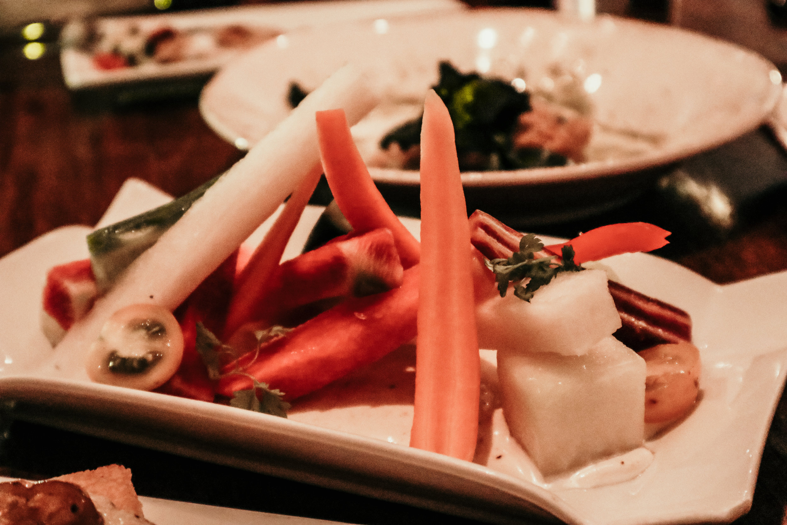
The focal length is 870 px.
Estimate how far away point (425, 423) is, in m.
0.215
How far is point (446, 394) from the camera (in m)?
0.218
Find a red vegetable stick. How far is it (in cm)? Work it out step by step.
Position in the image: (444, 302)
Endpoints: (432, 91), (448, 453)
Size in the image = sqrt((448 - 432)**2 + (453 - 91)**2) = 362 px
Actual size ~ 9.3 cm
Distance from the camera = focal length * actual size / size in the image = 870 * 9.3 / 362 = 22.4 cm
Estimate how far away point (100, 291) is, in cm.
25.5
